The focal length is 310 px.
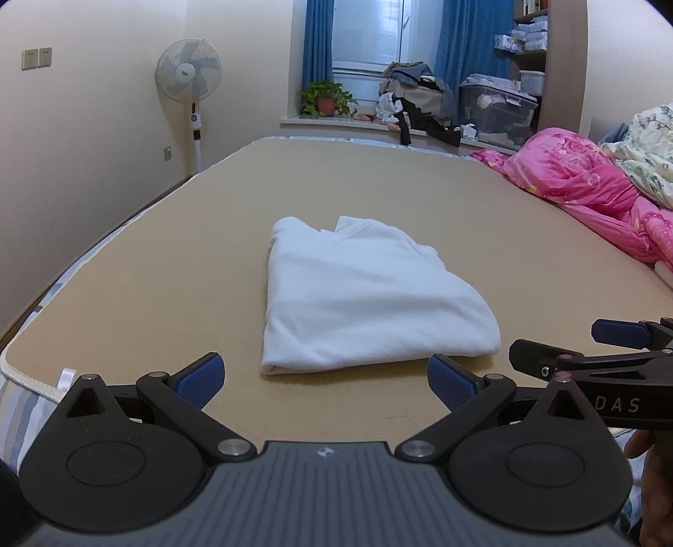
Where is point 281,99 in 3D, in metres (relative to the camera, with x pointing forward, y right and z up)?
(2.039, -0.379, 1.376)

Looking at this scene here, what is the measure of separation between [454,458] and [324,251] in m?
0.319

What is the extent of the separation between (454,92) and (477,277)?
8.784 feet

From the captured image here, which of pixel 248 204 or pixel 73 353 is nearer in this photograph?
pixel 73 353

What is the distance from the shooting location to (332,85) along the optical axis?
7.537 ft

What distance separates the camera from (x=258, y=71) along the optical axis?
1.919m

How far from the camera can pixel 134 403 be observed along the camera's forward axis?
0.080 m

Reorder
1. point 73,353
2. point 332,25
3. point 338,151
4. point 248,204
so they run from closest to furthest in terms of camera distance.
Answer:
1. point 73,353
2. point 248,204
3. point 338,151
4. point 332,25

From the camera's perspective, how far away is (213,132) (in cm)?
213.7

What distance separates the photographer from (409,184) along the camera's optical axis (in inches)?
36.93

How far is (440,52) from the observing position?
7.322ft

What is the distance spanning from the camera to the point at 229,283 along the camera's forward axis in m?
0.367

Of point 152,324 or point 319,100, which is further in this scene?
point 319,100

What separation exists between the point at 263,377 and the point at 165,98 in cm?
237.7

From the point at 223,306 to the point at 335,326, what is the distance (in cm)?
13.3

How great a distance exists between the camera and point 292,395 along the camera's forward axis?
0.247 m

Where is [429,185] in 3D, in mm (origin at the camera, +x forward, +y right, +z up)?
(969, 325, 326)

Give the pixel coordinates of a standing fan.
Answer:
[188, 75]

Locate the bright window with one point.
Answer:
(370, 35)
